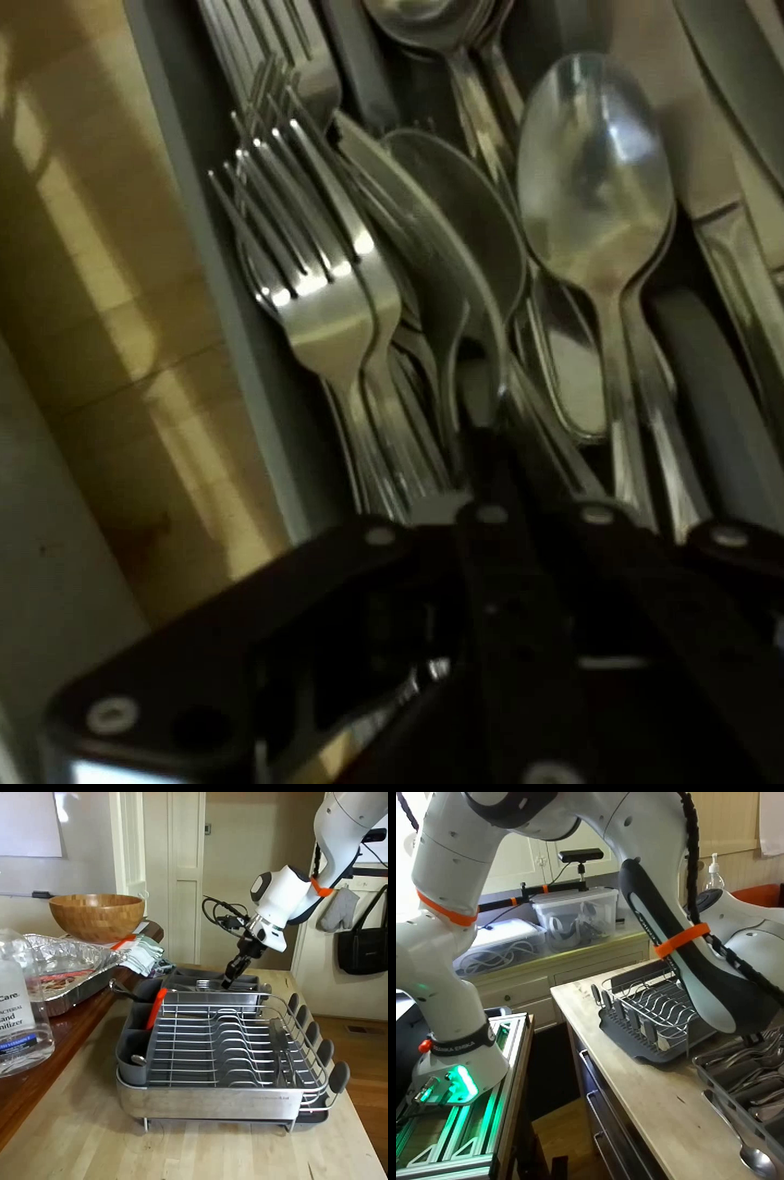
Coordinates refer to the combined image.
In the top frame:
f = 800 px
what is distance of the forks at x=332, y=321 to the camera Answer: 223 millimeters
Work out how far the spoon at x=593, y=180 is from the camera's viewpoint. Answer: 217 millimeters
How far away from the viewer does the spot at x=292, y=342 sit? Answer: 225 millimeters
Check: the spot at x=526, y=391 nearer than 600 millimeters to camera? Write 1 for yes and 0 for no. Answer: 1
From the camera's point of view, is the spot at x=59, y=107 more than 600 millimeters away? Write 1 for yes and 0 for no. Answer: 0
